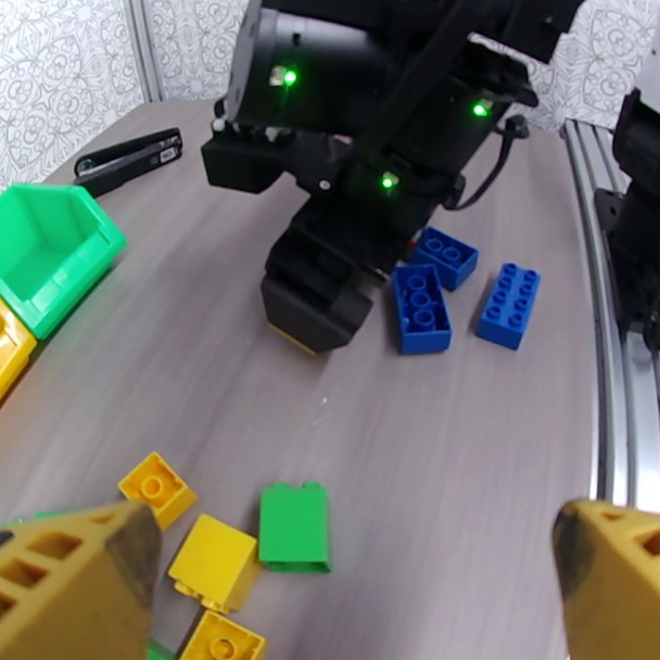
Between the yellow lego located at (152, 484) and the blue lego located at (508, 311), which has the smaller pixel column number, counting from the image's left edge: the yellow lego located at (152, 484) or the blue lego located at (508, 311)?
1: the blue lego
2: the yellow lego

2

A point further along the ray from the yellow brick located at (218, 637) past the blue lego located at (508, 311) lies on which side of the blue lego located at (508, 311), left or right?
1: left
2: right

2

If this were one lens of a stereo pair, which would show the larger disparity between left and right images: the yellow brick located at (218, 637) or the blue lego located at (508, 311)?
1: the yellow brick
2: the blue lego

1

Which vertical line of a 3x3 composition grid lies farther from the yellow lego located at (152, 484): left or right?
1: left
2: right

2

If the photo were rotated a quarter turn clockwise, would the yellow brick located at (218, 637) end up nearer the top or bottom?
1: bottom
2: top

2

